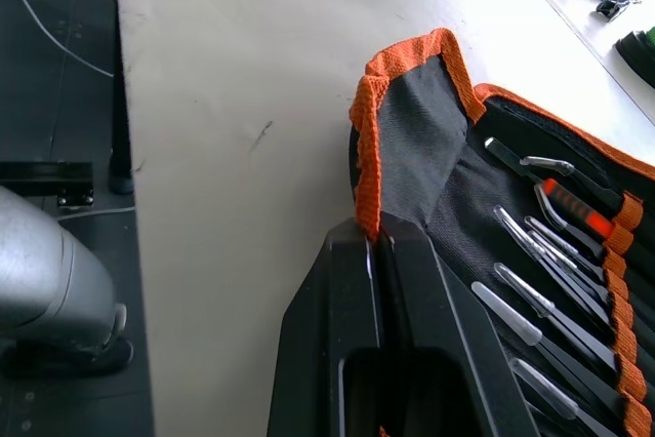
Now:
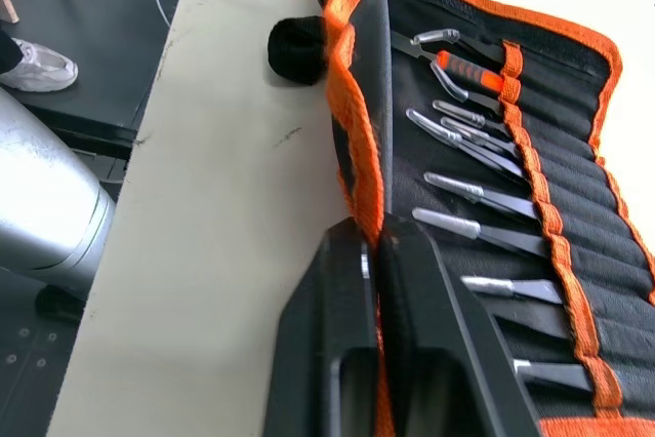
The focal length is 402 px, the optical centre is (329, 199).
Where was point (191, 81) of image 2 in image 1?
[164, 100]
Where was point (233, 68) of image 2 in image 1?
[197, 79]
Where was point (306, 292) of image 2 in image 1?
on the gripper
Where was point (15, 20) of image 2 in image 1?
out of view
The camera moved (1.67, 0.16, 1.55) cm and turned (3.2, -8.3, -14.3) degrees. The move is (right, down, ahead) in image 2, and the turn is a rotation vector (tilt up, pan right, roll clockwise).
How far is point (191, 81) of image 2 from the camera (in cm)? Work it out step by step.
Match in image 1: (164, 100)
Lens distortion: small
Without the rotation = (164, 100) rotated by (-3.2, 8.3, 14.3) degrees = (255, 99)
Parallax in x = 255 - 191 = 64 px
Pixels from centre = 255 - 329 = -74 px
Depth = (focal length × move right - pixels from centre × move ahead) / parallax = (402 × 1.67 - (-74) × 1.55) / 64 = (671.34 - (-114.7)) / 64 = 786.04 / 64 = 12.3 cm
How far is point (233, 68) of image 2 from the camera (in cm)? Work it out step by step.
Match in image 1: (197, 79)
Lens distortion: small
Without the rotation = (197, 79) rotated by (-3.2, 8.3, 14.3) degrees = (289, 86)
Parallax in x = 289 - 233 = 56 px
Pixels from centre = 289 - 329 = -40 px
Depth = (focal length × move right - pixels from centre × move ahead) / parallax = (402 × 1.67 - (-40) × 1.55) / 56 = (671.34 - (-62)) / 56 = 733.34 / 56 = 13.1 cm
